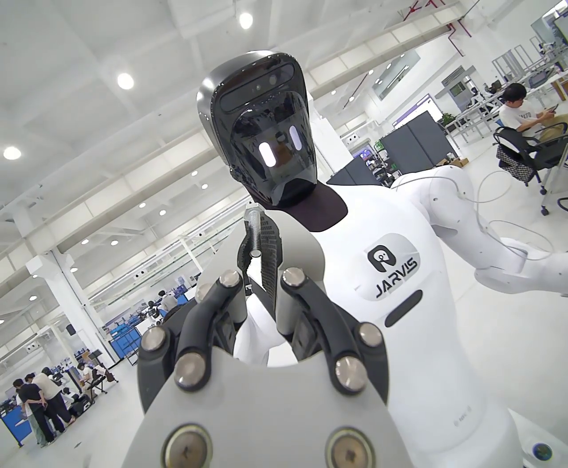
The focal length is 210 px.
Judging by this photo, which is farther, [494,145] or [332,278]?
[494,145]

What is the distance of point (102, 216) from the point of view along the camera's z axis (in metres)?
4.109

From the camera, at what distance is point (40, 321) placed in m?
5.221

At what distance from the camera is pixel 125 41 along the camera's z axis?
2.396 meters

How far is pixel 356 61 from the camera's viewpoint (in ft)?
13.563

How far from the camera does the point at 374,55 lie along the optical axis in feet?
13.408

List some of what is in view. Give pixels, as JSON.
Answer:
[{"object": "threaded metal bolt", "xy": [253, 231]}]

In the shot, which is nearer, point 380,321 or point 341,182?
point 380,321

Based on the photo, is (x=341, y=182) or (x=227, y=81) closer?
(x=227, y=81)

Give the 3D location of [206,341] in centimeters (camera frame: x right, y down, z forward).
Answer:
(-2.0, 3.5, 6.5)

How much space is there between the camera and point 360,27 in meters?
3.890

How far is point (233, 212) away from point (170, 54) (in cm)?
375.6

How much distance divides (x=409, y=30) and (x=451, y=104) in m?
1.765

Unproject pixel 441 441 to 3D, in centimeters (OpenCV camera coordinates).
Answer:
(26.3, 32.7, 28.2)

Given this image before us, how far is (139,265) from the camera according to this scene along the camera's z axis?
5720 mm

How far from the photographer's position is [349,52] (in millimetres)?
4170

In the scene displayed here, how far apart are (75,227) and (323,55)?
6019 millimetres

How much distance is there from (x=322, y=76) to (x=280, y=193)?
5.015 meters
